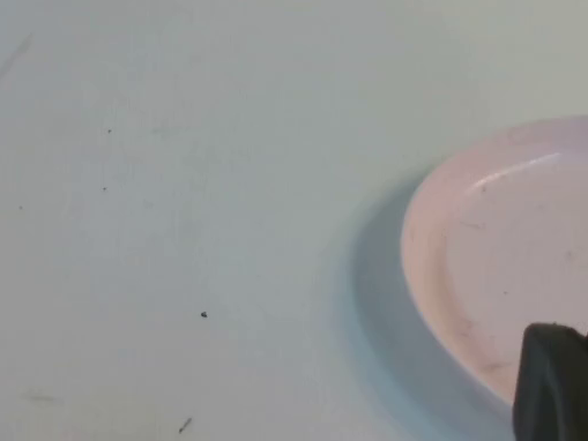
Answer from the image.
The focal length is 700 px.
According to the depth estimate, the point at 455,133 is 36 centimetres from the camera.
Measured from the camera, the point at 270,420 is 25 centimetres away.
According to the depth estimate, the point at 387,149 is 36 centimetres from the camera.
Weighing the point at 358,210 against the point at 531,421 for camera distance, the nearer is the point at 531,421.
